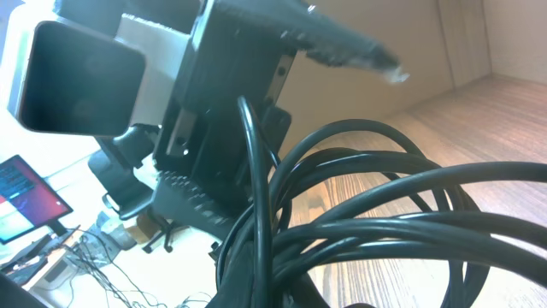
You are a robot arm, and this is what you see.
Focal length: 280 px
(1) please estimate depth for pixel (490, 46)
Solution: 0.792 m
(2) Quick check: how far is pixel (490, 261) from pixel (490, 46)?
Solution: 0.984 m
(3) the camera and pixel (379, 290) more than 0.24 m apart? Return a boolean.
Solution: true
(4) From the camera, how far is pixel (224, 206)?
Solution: 0.155 m
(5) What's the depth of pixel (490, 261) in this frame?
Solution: 0.070 m
